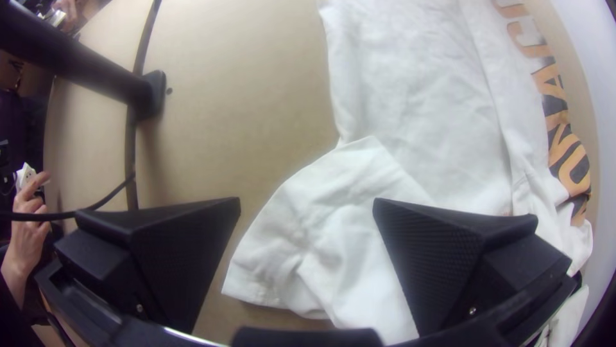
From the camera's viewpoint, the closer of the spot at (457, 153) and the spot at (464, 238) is the spot at (464, 238).
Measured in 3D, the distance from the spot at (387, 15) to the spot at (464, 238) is 181 mm.
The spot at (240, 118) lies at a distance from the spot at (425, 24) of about 179 mm.
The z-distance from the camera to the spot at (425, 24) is 155 mm.
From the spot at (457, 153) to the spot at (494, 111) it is 62 mm.
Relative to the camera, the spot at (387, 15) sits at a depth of 158 mm.
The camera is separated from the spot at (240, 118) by 156 mm.
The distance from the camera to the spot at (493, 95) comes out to 142 mm.
